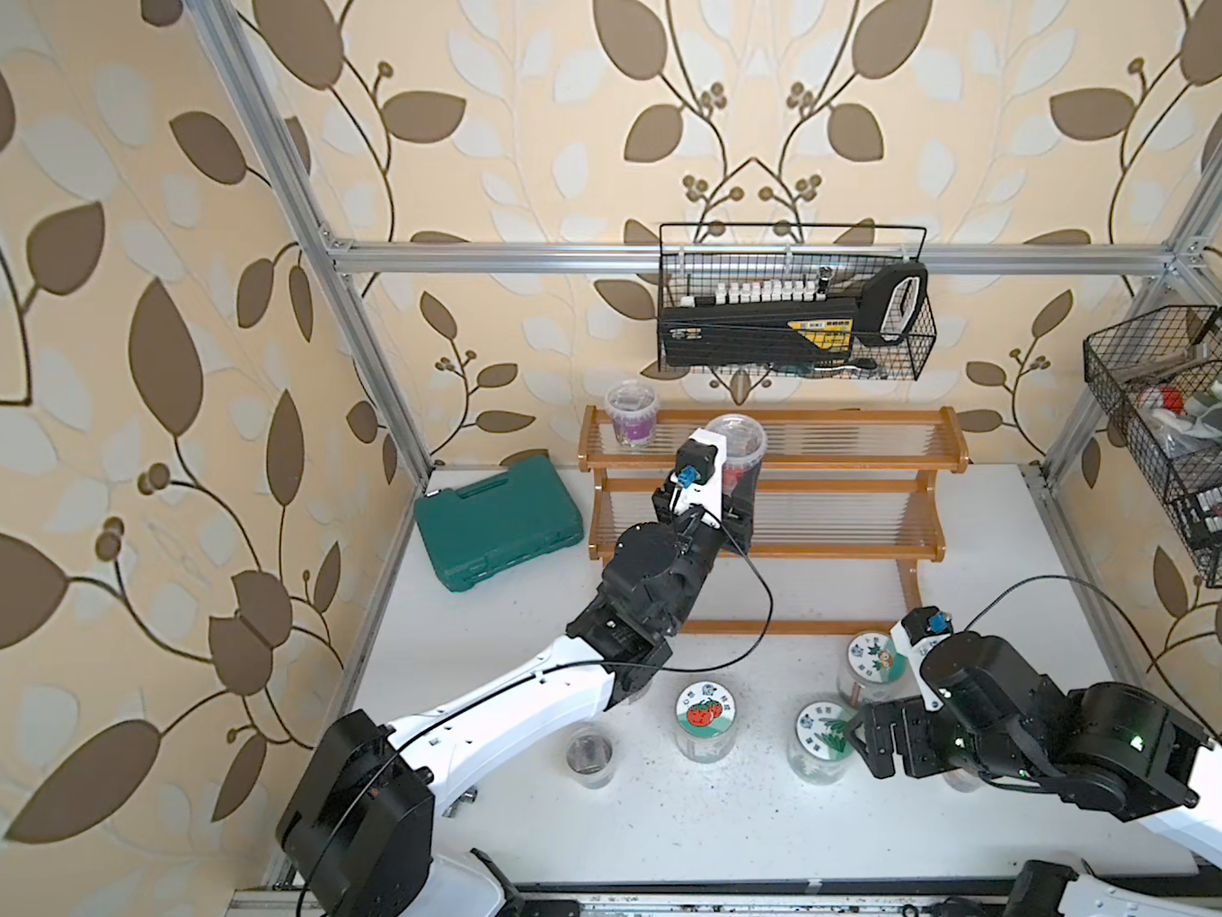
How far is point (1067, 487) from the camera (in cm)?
124.3
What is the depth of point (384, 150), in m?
0.848
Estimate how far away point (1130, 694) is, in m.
0.465
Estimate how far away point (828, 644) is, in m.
1.003
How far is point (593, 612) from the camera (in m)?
0.626
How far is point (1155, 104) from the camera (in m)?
0.800
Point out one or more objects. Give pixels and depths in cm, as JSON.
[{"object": "black saw handle", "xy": [883, 280], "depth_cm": 84.0}, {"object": "aluminium frame", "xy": [333, 265], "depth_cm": 93.7}, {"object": "green plastic tool case", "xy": [482, 530], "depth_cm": 110.4}]
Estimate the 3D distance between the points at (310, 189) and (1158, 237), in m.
1.160
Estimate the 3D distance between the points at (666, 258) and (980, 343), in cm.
52.3
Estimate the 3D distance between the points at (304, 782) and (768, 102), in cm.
85.2
